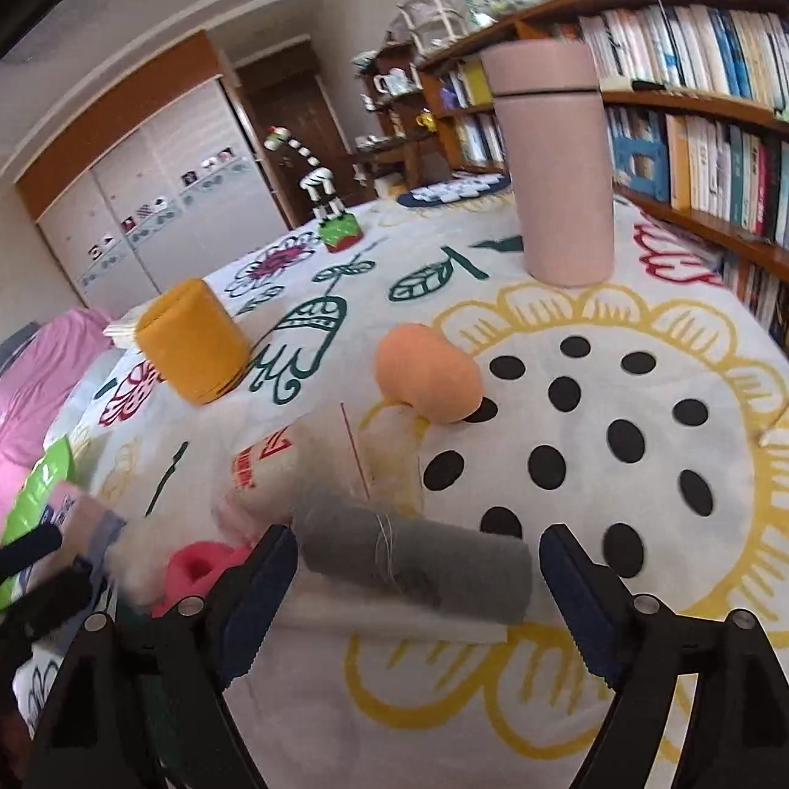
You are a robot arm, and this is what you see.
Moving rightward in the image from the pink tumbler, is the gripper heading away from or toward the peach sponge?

away from

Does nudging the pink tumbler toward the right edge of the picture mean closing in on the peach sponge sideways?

no

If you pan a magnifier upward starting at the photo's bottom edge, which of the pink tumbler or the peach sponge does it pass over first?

the peach sponge

